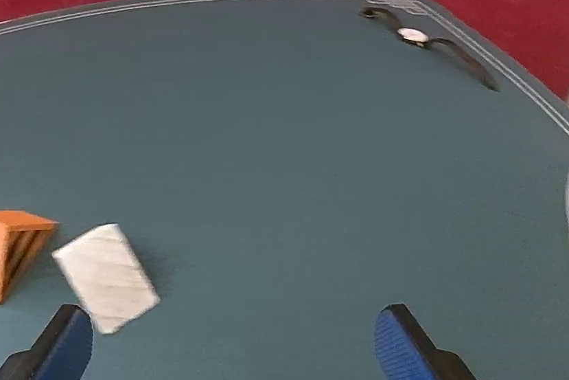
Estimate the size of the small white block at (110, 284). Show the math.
Physical span ≈ 4.3 cm
Endpoints: (82, 234), (130, 320)
Span in pixels = √((130 − 82)² + (320 − 234)²) = 98 px
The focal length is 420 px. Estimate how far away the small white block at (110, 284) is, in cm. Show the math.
Depth = focal length × physical span ÷ span in pixels = 420 × 4.3 ÷ 98 = 18.4 cm
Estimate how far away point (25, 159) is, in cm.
25.6
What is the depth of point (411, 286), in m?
0.190
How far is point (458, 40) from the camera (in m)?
0.409
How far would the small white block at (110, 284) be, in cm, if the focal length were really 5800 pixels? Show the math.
Depth = focal length × physical span ÷ span in pixels = 5800 × 4.3 ÷ 98 = 254.5 cm
